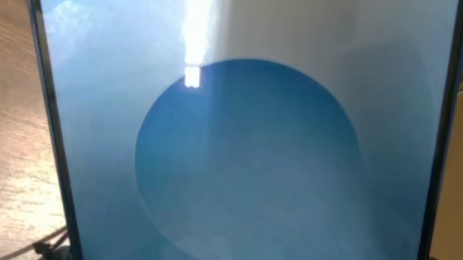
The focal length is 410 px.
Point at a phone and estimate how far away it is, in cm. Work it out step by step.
Pixel: (249, 29)
Opposite edges: (52, 132), (448, 132)
Apparent size = 448 - 52 = 396 px
Actual size ≈ 7.3 cm
Depth = focal length × actual size / apparent size = 410 × 7.3 / 396 = 7.6 cm
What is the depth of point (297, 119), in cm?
7.4
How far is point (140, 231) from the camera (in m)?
0.08
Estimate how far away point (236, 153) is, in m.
0.08
